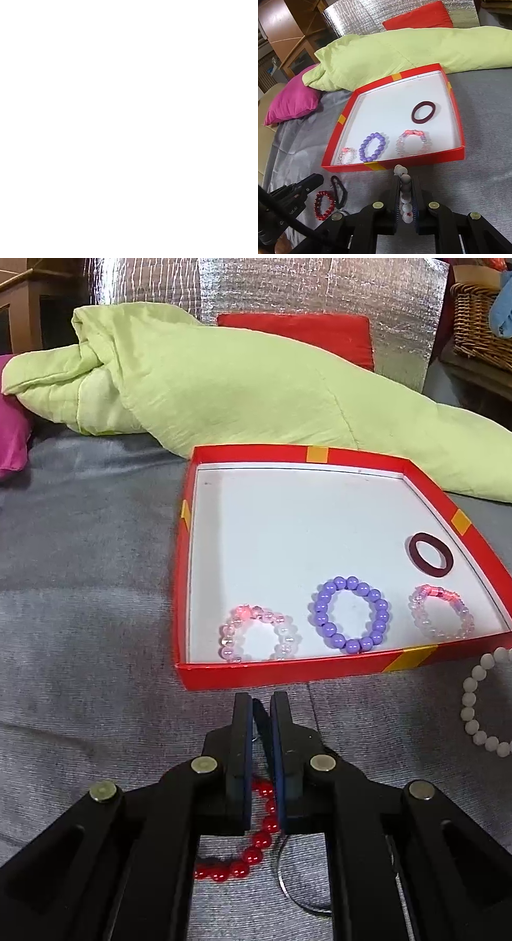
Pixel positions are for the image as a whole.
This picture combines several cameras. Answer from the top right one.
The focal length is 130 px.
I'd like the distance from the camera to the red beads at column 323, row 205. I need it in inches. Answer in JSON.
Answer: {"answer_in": 8.3}
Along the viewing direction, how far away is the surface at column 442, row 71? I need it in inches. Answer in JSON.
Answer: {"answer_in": 11.0}
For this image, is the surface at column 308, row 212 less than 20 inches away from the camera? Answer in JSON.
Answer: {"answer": true}
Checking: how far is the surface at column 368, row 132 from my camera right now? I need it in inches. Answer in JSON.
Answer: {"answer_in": 11.1}
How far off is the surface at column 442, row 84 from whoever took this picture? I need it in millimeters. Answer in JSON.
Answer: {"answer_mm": 279}
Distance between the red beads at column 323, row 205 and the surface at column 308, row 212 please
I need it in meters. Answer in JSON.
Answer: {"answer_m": 0.059}
